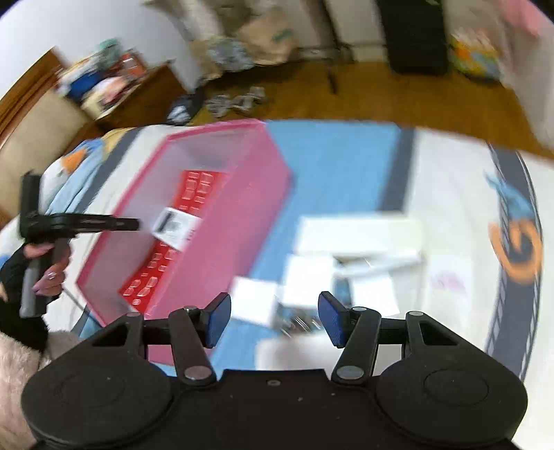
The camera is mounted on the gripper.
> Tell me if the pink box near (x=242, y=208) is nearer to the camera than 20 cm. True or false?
false
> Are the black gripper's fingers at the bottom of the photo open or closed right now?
Open, with a gap between
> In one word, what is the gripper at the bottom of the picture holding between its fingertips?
Nothing
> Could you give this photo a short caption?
Pink box and white items on a bed
